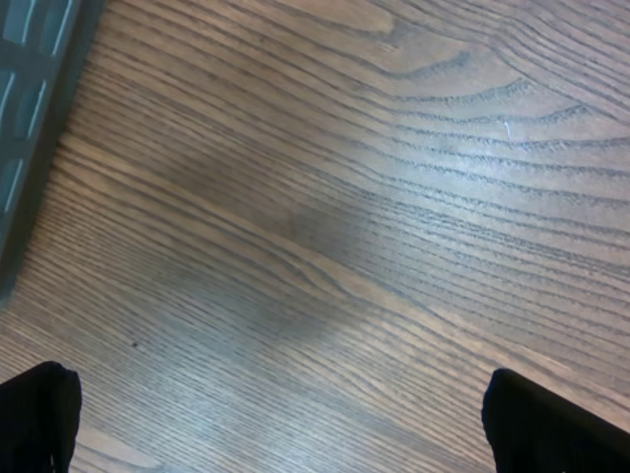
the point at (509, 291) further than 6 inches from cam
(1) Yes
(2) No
1

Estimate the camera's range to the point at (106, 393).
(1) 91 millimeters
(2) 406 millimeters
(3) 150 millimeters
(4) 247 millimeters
4

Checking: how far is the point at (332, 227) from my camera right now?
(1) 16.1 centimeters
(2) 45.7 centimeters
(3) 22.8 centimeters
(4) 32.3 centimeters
3

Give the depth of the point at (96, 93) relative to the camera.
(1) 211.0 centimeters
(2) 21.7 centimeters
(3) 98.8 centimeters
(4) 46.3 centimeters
2

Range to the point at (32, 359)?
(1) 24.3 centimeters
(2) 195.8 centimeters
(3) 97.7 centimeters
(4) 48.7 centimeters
1

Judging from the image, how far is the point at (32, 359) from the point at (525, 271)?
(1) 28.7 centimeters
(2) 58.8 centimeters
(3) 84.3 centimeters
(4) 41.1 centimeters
1

